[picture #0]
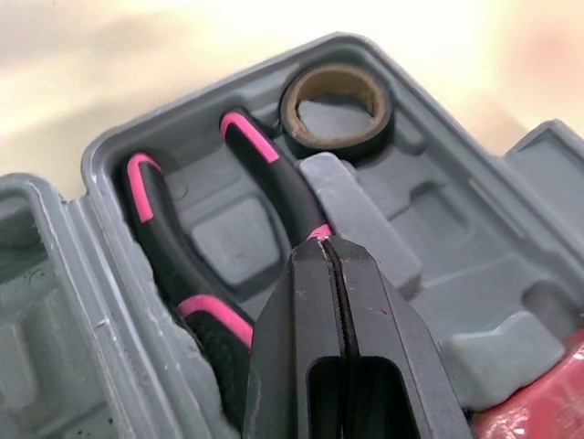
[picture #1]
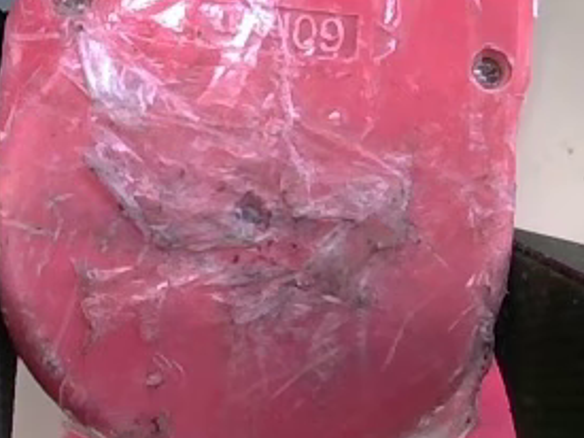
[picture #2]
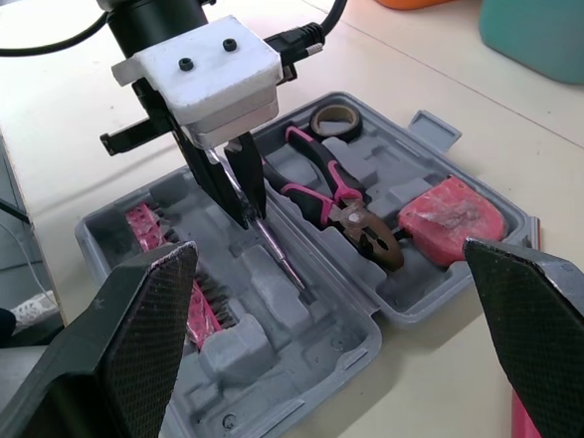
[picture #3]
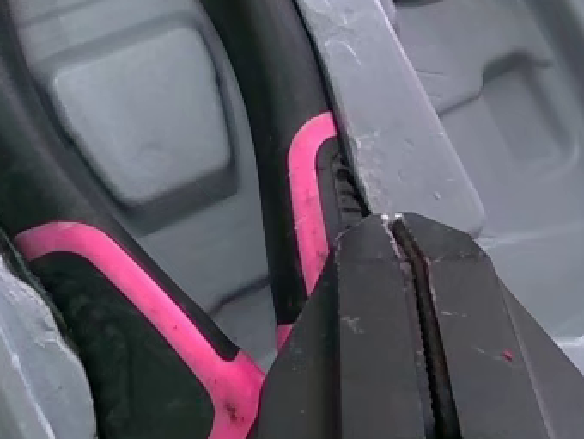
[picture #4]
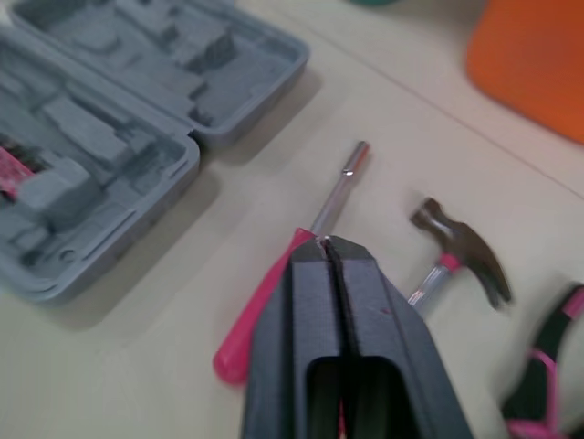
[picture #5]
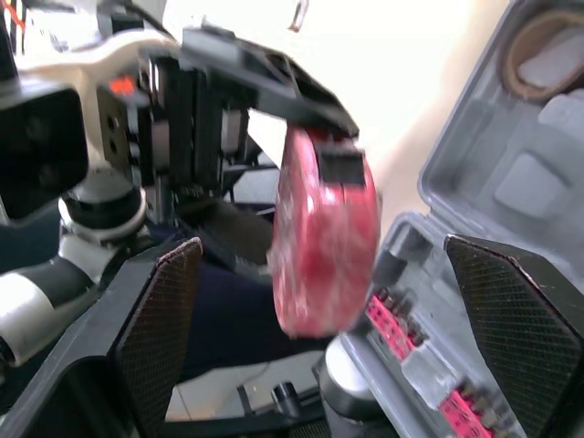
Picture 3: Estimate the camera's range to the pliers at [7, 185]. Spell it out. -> Ten centimetres.
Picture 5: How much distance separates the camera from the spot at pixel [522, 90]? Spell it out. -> Eighteen centimetres.
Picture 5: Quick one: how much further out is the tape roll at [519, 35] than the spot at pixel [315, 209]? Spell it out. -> Nine centimetres.
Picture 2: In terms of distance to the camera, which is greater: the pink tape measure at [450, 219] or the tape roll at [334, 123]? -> The tape roll.
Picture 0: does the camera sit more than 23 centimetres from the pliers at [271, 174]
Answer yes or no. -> No.
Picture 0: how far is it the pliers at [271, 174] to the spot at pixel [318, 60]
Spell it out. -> Five centimetres.
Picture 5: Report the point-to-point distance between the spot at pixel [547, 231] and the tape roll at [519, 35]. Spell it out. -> Ten centimetres.
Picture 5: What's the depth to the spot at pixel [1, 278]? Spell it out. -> Twenty-eight centimetres.
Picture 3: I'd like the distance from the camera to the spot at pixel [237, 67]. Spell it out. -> Eleven centimetres.
